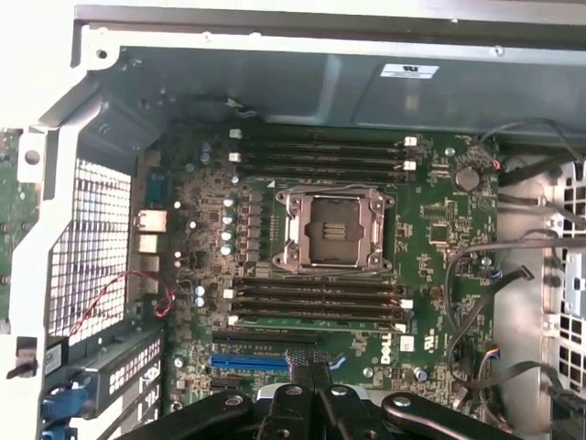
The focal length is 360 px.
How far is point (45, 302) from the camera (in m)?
0.168
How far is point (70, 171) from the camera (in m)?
0.185
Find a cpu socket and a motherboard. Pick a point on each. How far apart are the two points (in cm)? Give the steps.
Cpu socket: pixel (334, 224), depth ≈ 31.4 cm
Motherboard: pixel (314, 237), depth ≈ 31.3 cm
Gap in the image plane ≈ 2.1 cm
Depth gap = 31.4 - 31.3 = 0.1 cm
Total distance = sqrt(gap in the image plane^2 + depth gap^2) = sqrt(2.1^2 + 0.1^2) = 2.1 cm
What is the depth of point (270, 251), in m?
0.316
